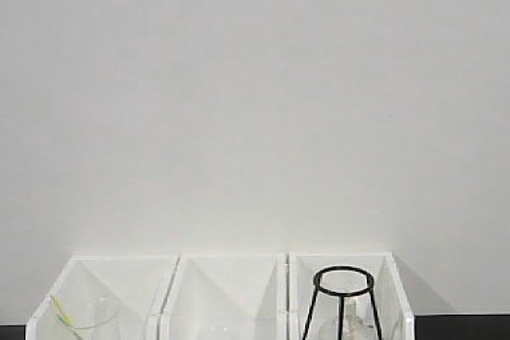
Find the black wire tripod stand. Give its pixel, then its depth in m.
(368, 289), 0.988 m
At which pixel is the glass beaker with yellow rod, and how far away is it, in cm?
(95, 323), 98.9 cm
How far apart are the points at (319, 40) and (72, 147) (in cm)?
36.5
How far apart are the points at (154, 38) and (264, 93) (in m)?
0.156
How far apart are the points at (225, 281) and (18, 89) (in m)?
0.384
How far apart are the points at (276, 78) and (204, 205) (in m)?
0.207
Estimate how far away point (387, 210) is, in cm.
95.8
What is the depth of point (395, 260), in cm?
97.5
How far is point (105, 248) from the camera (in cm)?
96.5
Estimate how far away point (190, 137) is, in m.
0.902
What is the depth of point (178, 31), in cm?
84.7
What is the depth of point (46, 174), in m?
0.924
